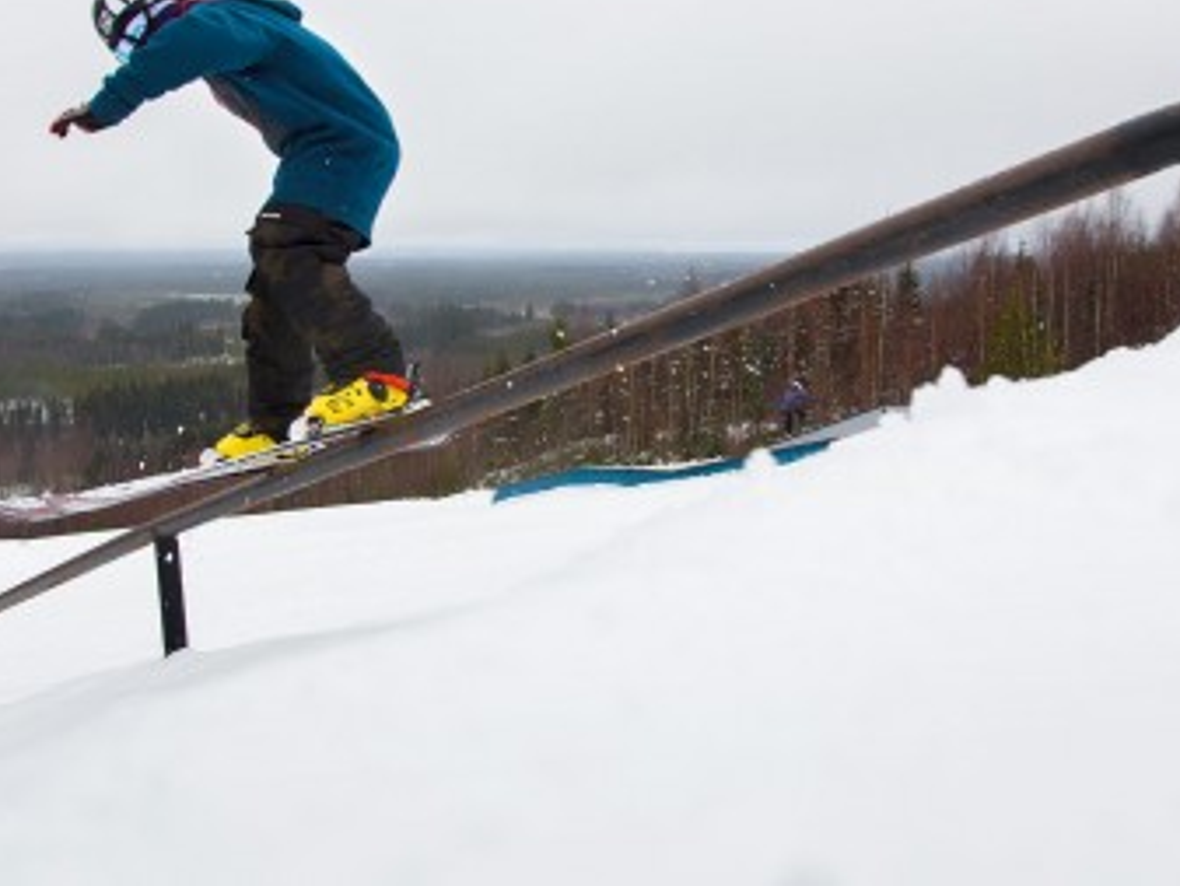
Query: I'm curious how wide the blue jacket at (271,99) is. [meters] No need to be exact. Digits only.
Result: 0.5
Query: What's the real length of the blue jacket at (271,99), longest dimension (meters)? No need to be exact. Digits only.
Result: 0.8
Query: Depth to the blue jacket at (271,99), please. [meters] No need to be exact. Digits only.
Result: 3.7
